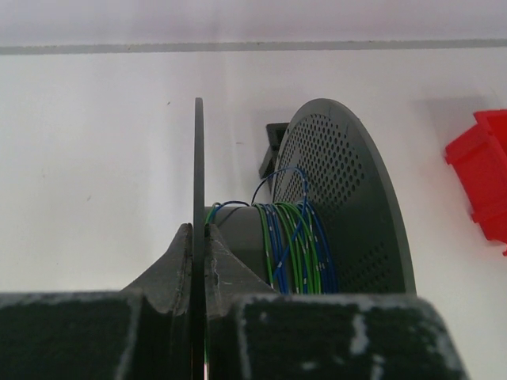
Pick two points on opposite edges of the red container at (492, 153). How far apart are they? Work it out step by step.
Real span ≈ 16.7 cm
Edges: (491, 111), (491, 239)
Span in pixels = 239 − 111 = 128 px
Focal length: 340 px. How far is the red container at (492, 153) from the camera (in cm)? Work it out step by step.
Depth = focal length × real span ÷ span in pixels = 340 × 16.7 ÷ 128 = 44.4 cm
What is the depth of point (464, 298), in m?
0.420
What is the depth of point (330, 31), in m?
0.578
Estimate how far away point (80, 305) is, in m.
0.033
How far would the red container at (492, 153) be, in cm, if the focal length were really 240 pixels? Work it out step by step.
Depth = focal length × real span ÷ span in pixels = 240 × 16.7 ÷ 128 = 31.3 cm
